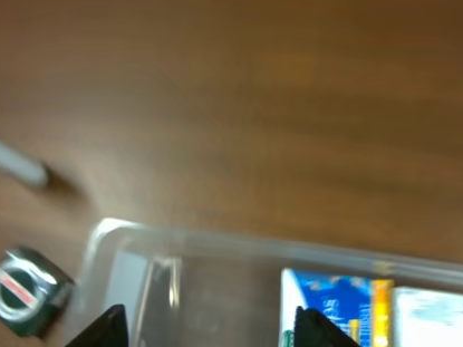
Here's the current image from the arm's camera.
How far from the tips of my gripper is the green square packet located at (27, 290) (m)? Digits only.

0.309

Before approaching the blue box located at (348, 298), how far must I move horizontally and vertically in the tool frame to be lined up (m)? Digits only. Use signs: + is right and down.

(0.096, 0.117)

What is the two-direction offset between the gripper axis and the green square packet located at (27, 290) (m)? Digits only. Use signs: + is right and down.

(-0.183, 0.156)

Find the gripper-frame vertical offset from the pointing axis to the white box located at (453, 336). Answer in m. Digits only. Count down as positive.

0.123

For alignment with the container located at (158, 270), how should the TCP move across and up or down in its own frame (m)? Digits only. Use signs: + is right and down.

(-0.060, 0.142)

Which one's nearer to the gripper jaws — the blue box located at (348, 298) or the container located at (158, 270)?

blue box

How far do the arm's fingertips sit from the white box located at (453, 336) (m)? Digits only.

0.230

